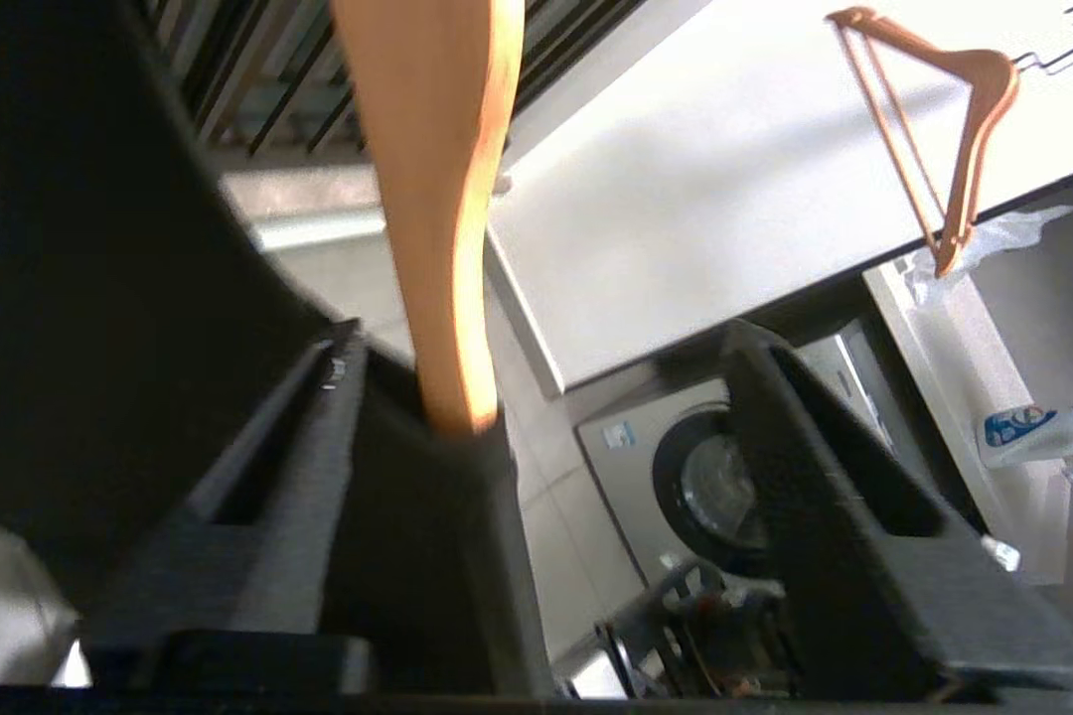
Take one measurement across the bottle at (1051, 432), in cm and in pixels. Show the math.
Physical span: about 9.3 cm
Opposite edges: (1048, 409), (1055, 458)
Apparent span = sqrt((1055 - 1048)^2 + (458 - 409)^2) = 49 px
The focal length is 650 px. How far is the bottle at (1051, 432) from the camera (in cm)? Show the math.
Depth = focal length * physical span / apparent span = 650 * 9.3 / 49 = 123.4 cm
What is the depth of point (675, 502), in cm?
162.7
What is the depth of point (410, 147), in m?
0.16
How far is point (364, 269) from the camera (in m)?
1.74
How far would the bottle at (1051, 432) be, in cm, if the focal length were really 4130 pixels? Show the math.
Depth = focal length * physical span / apparent span = 4130 * 9.3 / 49 = 783.9 cm
